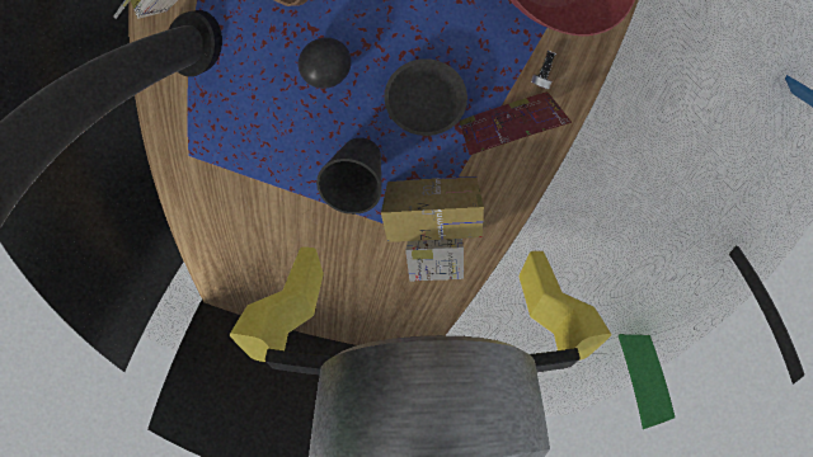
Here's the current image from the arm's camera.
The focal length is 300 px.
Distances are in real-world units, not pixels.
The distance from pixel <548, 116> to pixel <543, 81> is 40 millimeters.
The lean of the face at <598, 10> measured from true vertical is 22°.
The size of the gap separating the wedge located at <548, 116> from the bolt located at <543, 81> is 10 millimeters.
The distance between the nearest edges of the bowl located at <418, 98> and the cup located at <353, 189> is 44 millimeters.
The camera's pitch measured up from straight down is 42°.
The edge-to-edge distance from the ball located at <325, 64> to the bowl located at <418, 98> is 42 millimeters.
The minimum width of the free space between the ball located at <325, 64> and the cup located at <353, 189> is 72 millimeters.
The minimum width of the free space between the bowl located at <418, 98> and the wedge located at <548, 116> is 13 millimeters.
